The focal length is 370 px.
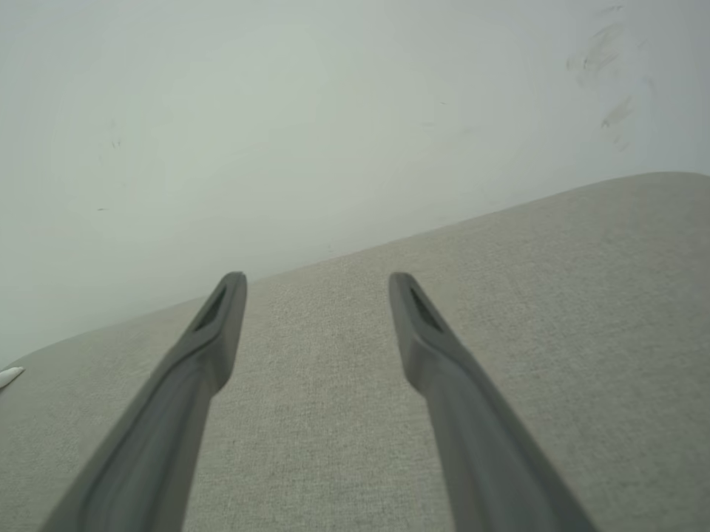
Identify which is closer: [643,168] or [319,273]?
[319,273]

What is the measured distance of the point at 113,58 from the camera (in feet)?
1.66

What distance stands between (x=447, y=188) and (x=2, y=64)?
2.490 ft

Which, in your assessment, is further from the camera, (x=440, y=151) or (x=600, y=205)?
(x=440, y=151)

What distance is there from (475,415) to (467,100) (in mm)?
568

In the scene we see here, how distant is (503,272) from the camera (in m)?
0.35

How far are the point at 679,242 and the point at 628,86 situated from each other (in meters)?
0.35

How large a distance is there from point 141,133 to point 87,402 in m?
0.43

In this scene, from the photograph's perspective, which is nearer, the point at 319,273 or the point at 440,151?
the point at 319,273

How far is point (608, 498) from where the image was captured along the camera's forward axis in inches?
7.14

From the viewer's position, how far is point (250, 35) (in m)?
0.50

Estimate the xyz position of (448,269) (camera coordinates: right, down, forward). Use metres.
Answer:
(0.093, 0.003, 0.376)

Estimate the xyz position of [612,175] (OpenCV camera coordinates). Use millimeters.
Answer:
(403, -143, 602)

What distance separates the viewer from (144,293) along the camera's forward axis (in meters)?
0.71

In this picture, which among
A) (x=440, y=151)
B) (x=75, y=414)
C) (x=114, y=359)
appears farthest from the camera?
(x=440, y=151)

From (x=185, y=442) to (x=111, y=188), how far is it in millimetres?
700

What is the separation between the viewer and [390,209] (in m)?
0.63

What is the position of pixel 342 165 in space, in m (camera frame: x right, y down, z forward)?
(-0.022, -0.166, 0.590)

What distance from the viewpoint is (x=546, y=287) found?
313mm

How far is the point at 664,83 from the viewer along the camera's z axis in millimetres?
537

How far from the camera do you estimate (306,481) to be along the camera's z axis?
0.23 meters

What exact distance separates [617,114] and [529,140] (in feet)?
0.41

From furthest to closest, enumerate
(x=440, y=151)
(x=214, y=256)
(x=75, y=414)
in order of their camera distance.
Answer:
(x=214, y=256) > (x=440, y=151) > (x=75, y=414)
